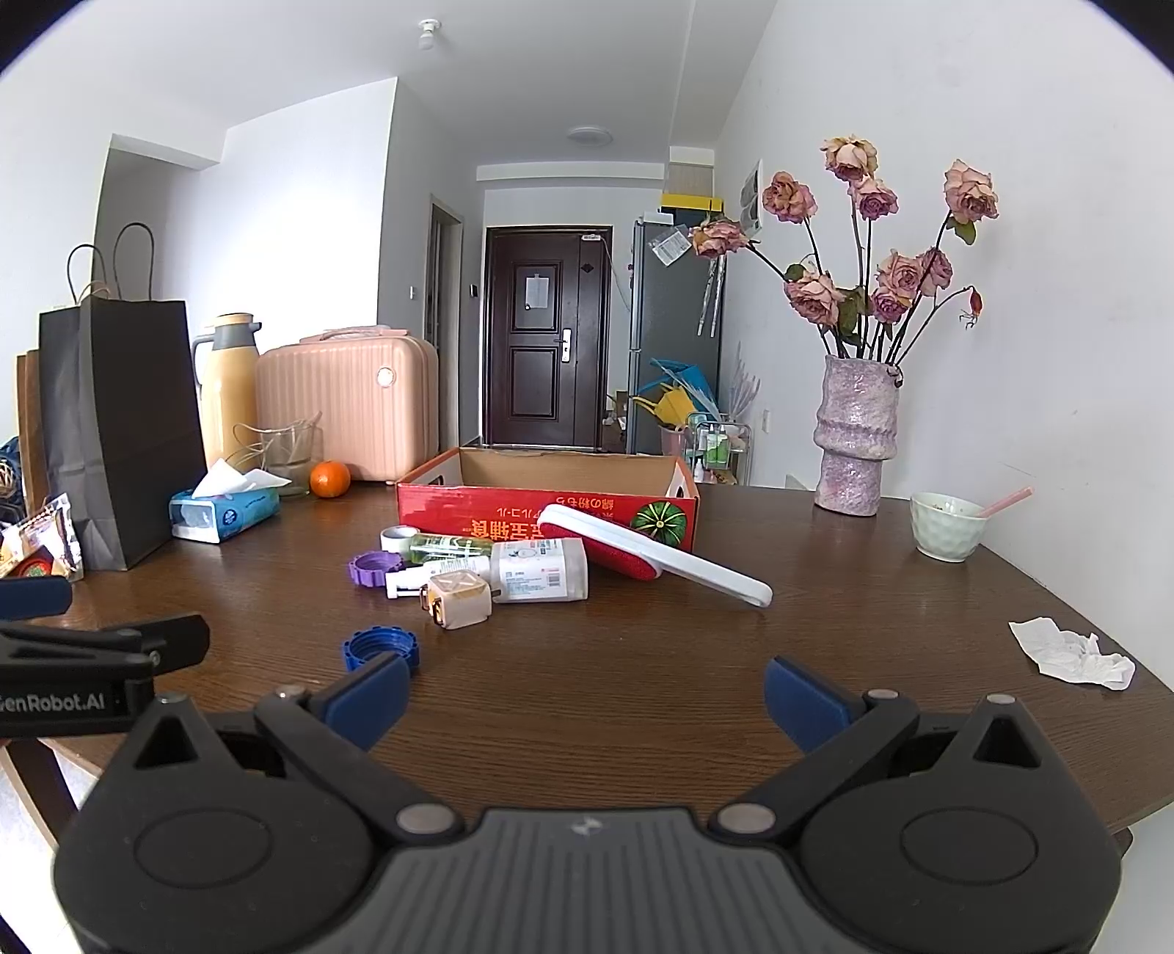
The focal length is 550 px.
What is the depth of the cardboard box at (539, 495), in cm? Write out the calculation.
Physical size ≈ 32.6 cm
Opposite edges: (396, 488), (698, 504)
Size in the image = √((698 - 396)² + (504 - 488)²) = 302 px
Distance = focal length × physical size / size in the image = 550 × 32.6 / 302 = 59.4 cm
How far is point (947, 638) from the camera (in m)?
0.421
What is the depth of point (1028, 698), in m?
0.319
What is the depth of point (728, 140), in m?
2.664
